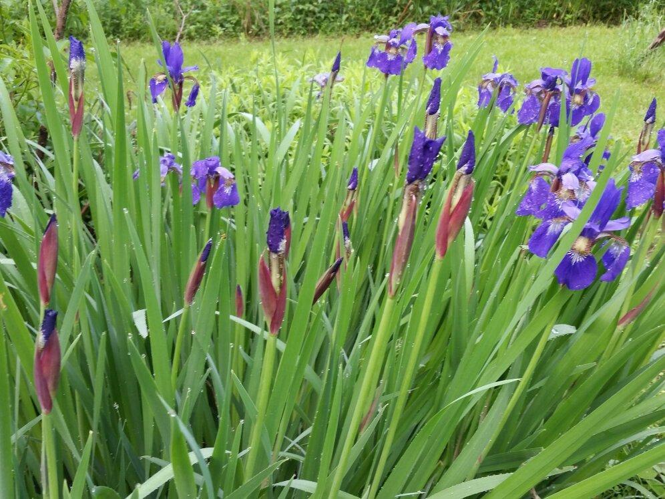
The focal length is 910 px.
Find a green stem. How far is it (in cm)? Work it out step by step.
Position in the image: (261, 404)
Endpoints: (249, 477), (273, 335)
Size in pixels = sqrt((273 - 249)^2 + (477 - 335)^2) = 144 px
True size: about 8.3 cm
Depth = focal length * true size / size in pixels = 910 * 8.3 / 144 = 52.5 cm
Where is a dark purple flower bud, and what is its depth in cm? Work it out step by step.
Position in the image: (77, 84)
Endpoints: (75, 136), (77, 40)
Size in pixels = sqrt((77 - 75)^2 + (136 - 40)^2) = 96 px
True size: about 7.0 cm
Depth = focal length * true size / size in pixels = 910 * 7.0 / 96 = 66.4 cm
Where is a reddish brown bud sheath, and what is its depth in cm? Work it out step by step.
Position in the image: (402, 242)
Endpoints: (392, 296), (412, 184)
Size in pixels = sqrt((412 - 392)^2 + (296 - 184)^2) = 114 px
True size: about 6.2 cm
Depth = focal length * true size / size in pixels = 910 * 6.2 / 114 = 49.5 cm
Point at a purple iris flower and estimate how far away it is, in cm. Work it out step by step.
Position in the image: (594, 233)
Endpoints: (577, 289), (618, 189)
Size in pixels = sqrt((618 - 577)^2 + (289 - 189)^2) = 108 px
True size: about 7.0 cm
Depth = focal length * true size / size in pixels = 910 * 7.0 / 108 = 59.0 cm
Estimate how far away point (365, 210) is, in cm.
85.7
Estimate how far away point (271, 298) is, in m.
0.503
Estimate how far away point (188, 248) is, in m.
0.703
